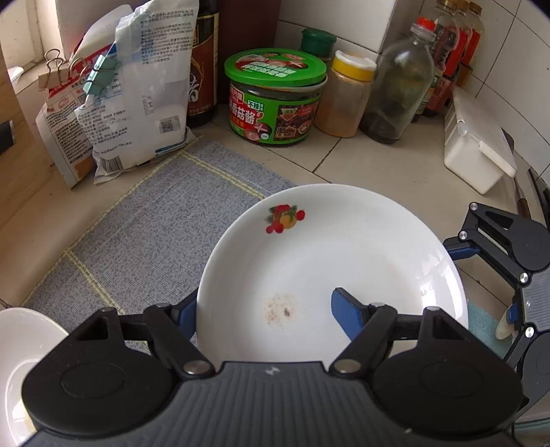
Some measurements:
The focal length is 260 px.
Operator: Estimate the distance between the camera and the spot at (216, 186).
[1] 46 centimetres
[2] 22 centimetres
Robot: 2
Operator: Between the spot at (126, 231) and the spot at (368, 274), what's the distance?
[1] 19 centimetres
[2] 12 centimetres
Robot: 1
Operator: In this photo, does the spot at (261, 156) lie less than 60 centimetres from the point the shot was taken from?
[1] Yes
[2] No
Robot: 1
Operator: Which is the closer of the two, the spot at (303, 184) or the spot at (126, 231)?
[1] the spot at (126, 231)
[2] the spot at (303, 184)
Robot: 1
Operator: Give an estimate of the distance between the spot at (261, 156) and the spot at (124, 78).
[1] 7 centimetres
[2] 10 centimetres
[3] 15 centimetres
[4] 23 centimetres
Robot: 3
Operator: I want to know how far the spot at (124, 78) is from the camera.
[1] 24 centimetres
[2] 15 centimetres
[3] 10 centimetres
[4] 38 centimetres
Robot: 2
